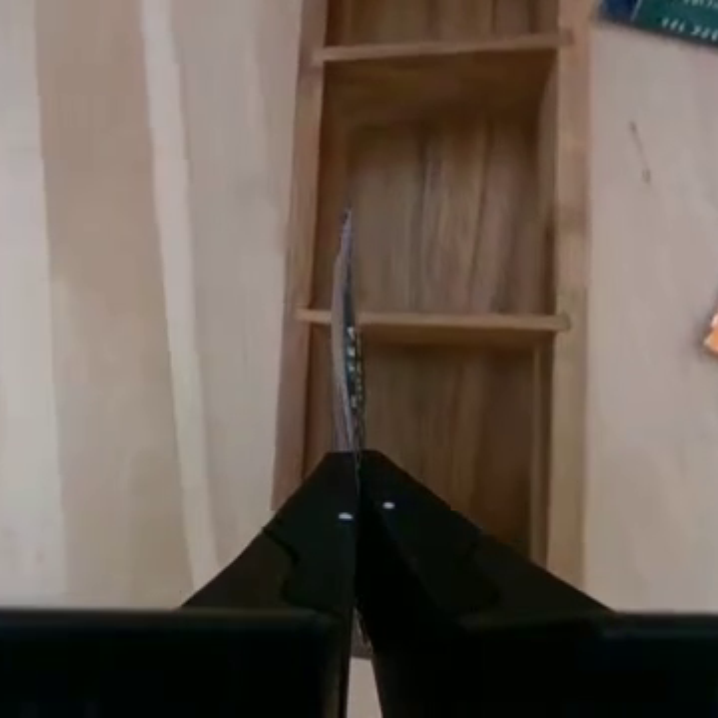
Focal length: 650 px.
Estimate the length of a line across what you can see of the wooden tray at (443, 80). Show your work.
Actual size ≈ 7.7 cm
Edges: (288, 285), (586, 290)
Size in pixels = √((586 - 288)² + (290 - 285)²) = 298 px
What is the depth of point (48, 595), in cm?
23.5
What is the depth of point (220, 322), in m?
0.234
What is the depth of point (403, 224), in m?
0.216
